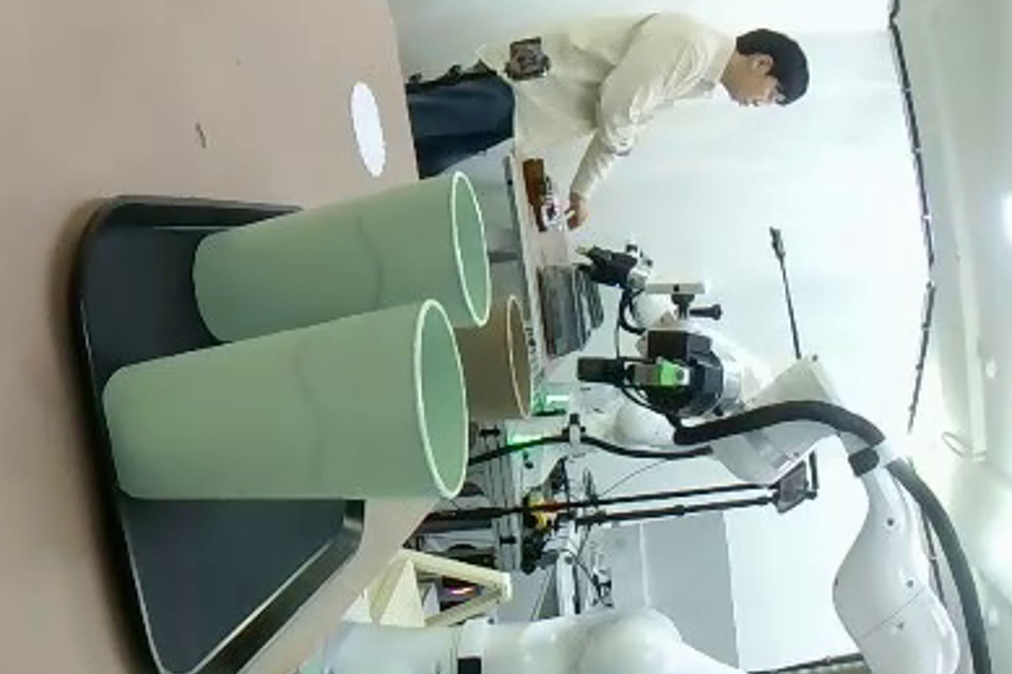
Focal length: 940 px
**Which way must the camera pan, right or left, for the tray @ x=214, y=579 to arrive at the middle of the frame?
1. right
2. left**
2. left

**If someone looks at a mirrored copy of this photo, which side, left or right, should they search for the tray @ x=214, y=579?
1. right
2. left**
1. right

